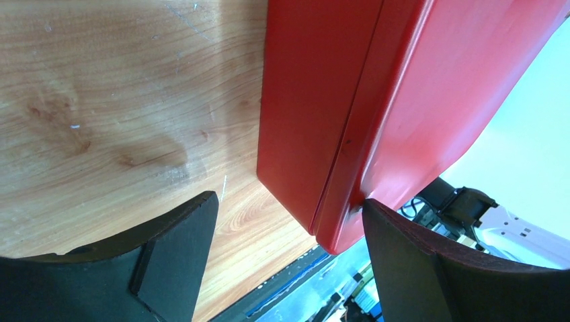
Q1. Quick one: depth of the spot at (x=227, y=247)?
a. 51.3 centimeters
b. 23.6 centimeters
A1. b. 23.6 centimeters

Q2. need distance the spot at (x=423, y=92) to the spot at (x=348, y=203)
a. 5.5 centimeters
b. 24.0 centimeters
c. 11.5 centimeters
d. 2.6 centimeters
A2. a. 5.5 centimeters

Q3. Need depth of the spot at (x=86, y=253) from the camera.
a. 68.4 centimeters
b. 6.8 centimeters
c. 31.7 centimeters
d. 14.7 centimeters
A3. b. 6.8 centimeters

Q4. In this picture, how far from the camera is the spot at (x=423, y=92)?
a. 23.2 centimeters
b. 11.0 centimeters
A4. b. 11.0 centimeters

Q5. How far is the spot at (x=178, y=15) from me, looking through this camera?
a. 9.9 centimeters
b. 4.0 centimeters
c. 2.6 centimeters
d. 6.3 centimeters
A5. a. 9.9 centimeters

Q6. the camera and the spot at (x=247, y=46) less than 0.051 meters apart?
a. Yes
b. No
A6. b. No

